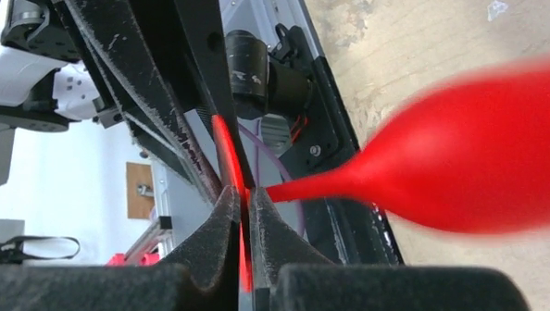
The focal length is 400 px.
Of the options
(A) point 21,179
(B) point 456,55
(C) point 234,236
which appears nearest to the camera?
(C) point 234,236

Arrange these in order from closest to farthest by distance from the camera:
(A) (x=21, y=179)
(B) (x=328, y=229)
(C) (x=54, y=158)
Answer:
(B) (x=328, y=229)
(A) (x=21, y=179)
(C) (x=54, y=158)

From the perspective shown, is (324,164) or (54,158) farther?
(54,158)

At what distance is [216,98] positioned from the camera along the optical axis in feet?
0.601

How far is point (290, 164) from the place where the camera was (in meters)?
0.539

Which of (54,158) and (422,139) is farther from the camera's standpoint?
(54,158)

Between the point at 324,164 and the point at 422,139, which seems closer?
the point at 422,139

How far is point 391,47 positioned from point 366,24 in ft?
0.166

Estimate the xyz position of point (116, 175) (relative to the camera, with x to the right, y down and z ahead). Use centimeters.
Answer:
(-111.2, 13.8, 274.3)

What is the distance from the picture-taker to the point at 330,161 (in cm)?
48.1

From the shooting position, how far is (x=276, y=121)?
0.547 m

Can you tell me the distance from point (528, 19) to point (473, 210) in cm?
24.7

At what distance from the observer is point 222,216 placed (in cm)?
10.9

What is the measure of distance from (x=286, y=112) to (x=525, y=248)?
287 millimetres

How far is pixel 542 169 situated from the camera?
0.144m

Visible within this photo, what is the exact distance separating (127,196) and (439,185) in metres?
2.798

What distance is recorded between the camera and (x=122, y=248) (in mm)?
2547

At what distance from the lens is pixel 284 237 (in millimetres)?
95

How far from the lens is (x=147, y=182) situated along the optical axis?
284.0cm

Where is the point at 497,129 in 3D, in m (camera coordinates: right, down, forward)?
(0.080, -0.010, 0.148)

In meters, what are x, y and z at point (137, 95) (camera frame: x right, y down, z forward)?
(-0.059, -0.026, 0.169)

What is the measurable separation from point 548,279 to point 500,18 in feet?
0.678

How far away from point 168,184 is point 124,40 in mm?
743
